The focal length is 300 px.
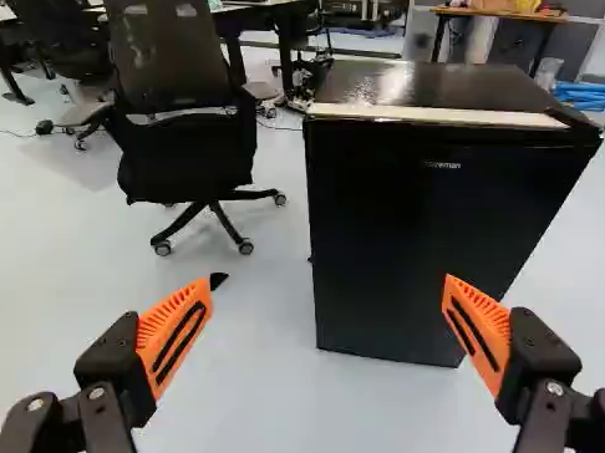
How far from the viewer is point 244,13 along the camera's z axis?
1.776m

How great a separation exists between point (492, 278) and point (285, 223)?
3.272 ft

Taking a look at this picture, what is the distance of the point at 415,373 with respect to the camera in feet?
2.976

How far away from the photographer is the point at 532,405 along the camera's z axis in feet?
0.311

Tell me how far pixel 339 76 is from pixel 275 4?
1.641 metres

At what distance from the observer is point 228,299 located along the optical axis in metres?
1.168

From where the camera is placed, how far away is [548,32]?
217.4 centimetres

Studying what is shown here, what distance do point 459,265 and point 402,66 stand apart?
1.577 feet

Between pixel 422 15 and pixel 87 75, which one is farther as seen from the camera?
pixel 422 15

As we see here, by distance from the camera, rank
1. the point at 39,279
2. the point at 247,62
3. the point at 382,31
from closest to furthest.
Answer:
the point at 39,279 → the point at 247,62 → the point at 382,31

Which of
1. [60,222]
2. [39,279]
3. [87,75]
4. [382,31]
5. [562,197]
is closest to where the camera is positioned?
[562,197]

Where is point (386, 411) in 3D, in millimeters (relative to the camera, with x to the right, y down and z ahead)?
(243, 531, 840)

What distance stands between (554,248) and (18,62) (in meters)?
6.754

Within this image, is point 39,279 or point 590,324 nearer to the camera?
point 590,324

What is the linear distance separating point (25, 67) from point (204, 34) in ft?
16.819

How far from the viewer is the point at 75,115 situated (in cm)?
92.0

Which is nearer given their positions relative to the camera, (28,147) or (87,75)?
(87,75)

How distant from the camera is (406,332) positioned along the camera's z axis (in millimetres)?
816

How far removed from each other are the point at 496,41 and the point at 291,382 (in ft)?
11.037

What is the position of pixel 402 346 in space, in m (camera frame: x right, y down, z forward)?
(0.300, 0.359, 0.868)

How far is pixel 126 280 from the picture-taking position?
4.192ft

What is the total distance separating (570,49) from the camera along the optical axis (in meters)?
2.328

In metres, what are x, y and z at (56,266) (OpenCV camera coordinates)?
(-1.058, 0.174, 1.362)
